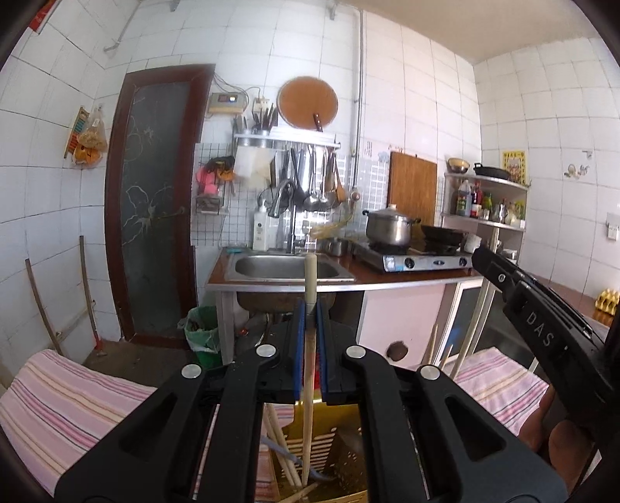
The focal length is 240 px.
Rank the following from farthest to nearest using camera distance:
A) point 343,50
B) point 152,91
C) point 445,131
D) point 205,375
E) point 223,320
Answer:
point 445,131 → point 343,50 → point 152,91 → point 223,320 → point 205,375

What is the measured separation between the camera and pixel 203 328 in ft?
3.974

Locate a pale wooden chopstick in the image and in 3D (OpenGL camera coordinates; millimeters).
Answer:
[309,372], at (0, -64, -111)

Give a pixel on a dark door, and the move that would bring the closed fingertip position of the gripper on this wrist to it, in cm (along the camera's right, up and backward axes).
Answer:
(155, 201), offset (-91.9, 30.1, -106.3)

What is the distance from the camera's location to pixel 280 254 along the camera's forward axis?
1.261m

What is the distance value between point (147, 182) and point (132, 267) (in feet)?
1.800

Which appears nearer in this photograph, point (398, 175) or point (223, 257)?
point (223, 257)

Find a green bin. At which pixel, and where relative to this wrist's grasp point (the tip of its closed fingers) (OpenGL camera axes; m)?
(202,333), offset (-0.519, -0.383, -0.885)

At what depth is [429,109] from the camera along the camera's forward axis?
4.876 ft

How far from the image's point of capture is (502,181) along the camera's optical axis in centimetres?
127.6

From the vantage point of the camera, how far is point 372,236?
3.864 feet

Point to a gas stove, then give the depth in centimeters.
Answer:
(419,259), 107.8 centimeters

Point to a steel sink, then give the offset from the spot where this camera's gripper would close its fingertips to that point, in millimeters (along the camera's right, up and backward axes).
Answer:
[287, 267], offset (-104, -61, -961)

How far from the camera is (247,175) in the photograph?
1.126m

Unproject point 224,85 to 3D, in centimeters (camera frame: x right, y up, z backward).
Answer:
(-51.2, 96.0, -112.1)

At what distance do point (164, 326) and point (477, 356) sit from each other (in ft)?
5.609

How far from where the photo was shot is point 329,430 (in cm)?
16.6

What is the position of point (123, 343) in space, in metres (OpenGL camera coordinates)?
(-1.374, -0.711, -1.253)

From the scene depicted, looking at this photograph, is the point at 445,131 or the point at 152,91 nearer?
the point at 152,91

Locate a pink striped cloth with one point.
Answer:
(58, 406)

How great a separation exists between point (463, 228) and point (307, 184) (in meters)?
1.396

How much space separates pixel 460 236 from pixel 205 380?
146.5 cm

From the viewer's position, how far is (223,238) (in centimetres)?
131.7
